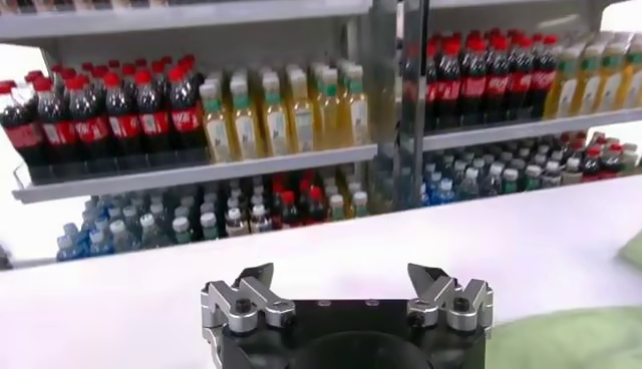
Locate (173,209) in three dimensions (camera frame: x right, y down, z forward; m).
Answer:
(-0.437, 0.057, 0.975)

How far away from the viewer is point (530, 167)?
1022mm

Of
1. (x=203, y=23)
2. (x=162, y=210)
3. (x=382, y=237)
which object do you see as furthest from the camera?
(x=162, y=210)

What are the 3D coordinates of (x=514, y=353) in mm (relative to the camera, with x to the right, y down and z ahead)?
(144, 122, 244)

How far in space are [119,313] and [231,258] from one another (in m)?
0.113

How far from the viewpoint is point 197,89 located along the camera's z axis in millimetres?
794

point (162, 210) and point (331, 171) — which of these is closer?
point (162, 210)

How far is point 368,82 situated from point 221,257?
642mm

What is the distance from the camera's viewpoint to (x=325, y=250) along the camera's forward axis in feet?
1.207

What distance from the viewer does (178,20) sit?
0.710 m

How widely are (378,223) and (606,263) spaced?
9.02 inches

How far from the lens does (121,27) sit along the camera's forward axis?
698 mm

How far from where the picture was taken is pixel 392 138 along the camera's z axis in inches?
31.97

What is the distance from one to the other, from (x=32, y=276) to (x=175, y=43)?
849 mm

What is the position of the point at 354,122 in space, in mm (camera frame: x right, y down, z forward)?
(87, -174, 864)

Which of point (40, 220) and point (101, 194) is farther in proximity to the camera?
point (40, 220)

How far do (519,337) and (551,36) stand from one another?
949mm

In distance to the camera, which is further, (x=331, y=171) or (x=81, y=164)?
(x=331, y=171)

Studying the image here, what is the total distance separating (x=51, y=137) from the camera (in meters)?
0.753

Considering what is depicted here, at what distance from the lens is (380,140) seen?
2.831 feet

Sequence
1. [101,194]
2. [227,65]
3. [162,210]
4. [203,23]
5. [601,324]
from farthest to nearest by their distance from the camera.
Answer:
[227,65] > [162,210] > [101,194] > [203,23] > [601,324]

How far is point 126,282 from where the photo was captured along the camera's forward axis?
341 mm

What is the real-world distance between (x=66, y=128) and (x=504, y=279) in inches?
35.54
